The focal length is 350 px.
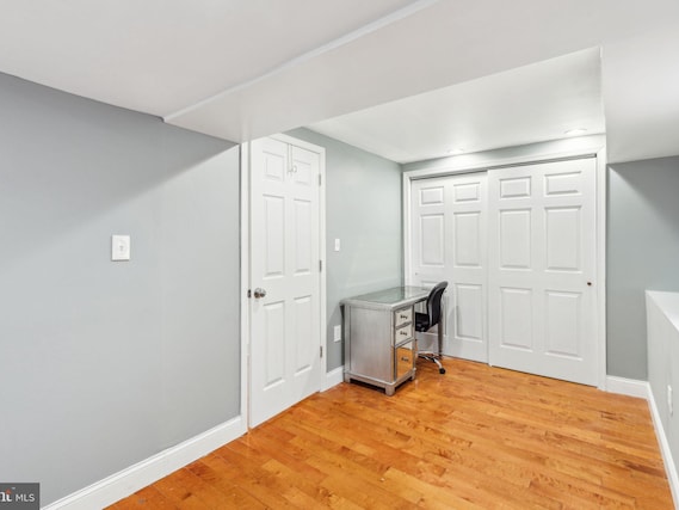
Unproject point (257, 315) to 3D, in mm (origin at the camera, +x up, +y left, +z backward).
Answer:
(-440, 595, -2505)

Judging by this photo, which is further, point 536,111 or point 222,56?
point 536,111

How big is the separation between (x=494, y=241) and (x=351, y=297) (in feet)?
5.22

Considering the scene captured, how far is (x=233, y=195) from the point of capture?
2321 millimetres

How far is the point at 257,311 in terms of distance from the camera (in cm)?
250

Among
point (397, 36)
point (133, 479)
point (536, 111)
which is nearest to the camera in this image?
point (397, 36)

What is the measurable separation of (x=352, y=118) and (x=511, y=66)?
157cm

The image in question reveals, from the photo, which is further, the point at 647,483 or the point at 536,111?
the point at 536,111

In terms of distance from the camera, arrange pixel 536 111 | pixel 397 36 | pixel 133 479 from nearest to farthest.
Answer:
pixel 397 36 < pixel 133 479 < pixel 536 111

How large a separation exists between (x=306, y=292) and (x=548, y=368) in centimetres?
244

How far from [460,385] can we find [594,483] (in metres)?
1.33

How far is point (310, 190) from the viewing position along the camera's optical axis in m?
2.95

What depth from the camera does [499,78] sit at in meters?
2.06

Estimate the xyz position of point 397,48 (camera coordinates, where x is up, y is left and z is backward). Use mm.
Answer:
(697, -197, -1172)

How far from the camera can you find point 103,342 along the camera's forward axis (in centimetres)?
172

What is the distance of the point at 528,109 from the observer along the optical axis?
99.4 inches

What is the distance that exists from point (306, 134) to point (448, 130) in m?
1.22

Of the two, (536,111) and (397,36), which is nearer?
(397,36)

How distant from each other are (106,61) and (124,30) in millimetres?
275

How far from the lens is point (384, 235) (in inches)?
154

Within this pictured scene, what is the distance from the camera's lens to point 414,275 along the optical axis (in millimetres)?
4158

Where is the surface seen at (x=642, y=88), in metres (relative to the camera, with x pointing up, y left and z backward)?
(0.71, -1.29, -1.48)

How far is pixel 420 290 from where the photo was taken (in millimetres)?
3837
